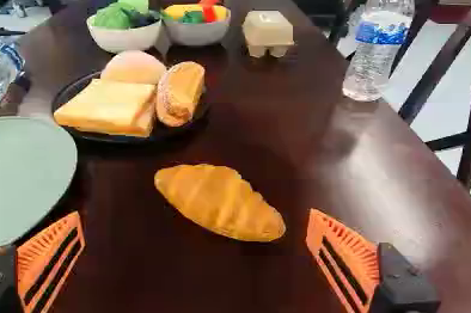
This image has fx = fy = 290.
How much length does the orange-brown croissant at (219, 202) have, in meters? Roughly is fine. Roughly 0.14 m.
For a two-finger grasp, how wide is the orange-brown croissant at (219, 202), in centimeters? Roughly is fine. Roughly 6 cm.
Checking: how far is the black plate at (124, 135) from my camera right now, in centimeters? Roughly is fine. Roughly 38 cm.
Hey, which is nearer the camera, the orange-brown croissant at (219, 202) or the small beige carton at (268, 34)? The orange-brown croissant.
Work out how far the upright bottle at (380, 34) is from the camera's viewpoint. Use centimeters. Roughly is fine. Roughly 41 cm.
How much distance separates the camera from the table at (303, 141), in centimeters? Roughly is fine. Roughly 40 cm.
